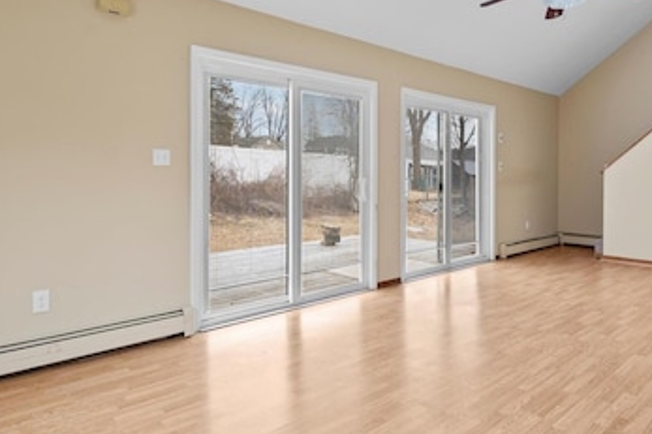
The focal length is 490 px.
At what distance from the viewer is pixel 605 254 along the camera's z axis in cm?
643

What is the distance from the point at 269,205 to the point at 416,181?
210 centimetres

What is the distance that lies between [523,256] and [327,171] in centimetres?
389

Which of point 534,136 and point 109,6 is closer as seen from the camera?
point 109,6

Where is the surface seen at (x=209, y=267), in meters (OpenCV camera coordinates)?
(-0.93, 0.39, 4.14)

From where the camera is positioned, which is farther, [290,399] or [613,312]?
[613,312]

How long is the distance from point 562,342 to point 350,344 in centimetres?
154

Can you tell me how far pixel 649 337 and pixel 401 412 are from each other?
224 centimetres

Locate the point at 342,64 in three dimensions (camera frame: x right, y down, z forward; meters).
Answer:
(0.19, -1.54, 4.78)

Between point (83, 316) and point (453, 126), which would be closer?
point (83, 316)

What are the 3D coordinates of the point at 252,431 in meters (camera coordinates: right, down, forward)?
(-0.34, 1.02, 2.51)

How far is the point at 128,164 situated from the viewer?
11.8 ft

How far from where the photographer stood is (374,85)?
508 centimetres

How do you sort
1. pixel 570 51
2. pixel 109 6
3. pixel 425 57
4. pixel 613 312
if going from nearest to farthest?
pixel 109 6 < pixel 613 312 < pixel 425 57 < pixel 570 51

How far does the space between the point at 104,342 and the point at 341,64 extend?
313 cm

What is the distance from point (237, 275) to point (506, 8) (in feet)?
13.2

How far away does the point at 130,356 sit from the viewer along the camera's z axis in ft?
11.8

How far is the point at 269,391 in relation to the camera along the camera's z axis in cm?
294

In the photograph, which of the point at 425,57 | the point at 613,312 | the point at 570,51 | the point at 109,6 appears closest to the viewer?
the point at 109,6

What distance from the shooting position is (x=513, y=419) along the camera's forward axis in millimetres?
2478

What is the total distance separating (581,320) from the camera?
402 cm

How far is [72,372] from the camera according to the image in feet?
10.9

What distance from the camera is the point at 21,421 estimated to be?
8.89ft
